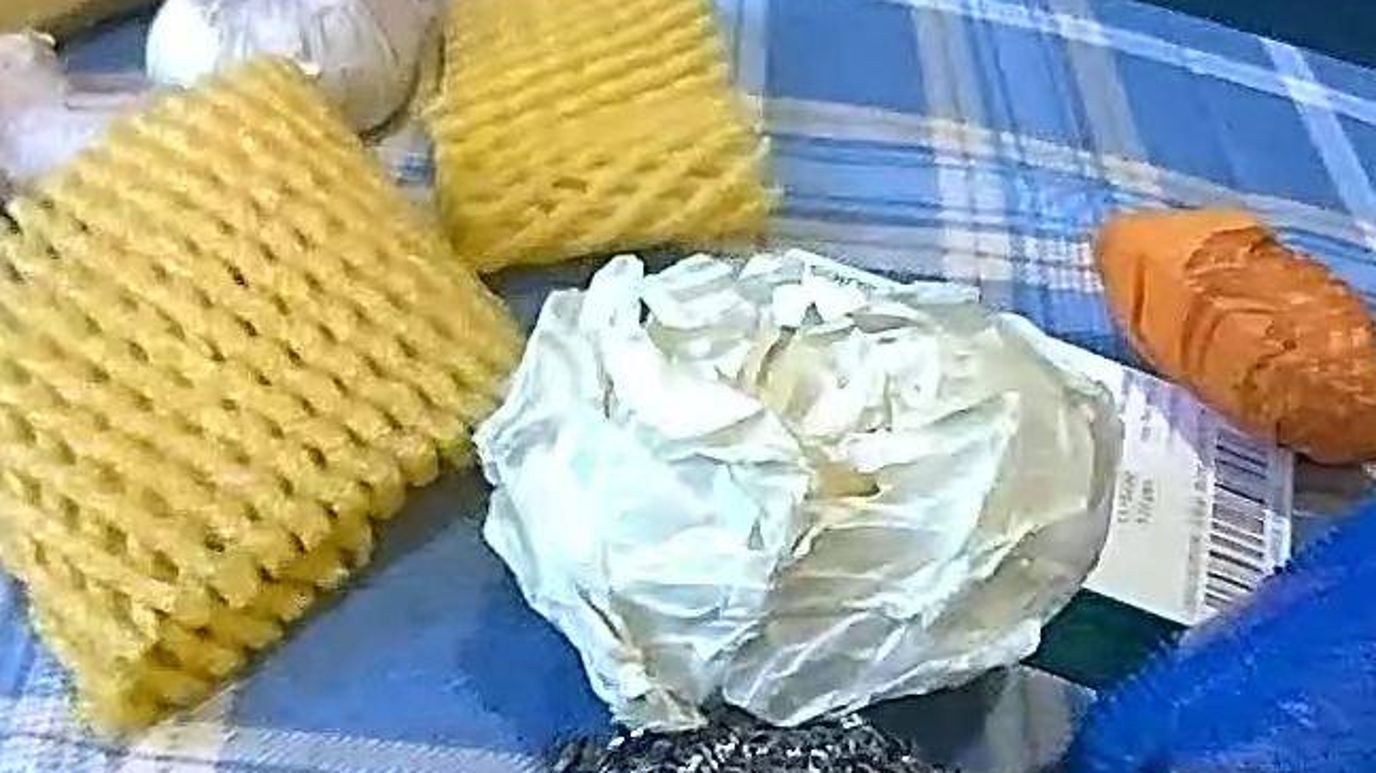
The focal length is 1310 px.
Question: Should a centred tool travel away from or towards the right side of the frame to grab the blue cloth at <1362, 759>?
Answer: towards

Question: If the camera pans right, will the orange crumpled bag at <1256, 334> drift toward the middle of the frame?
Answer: yes

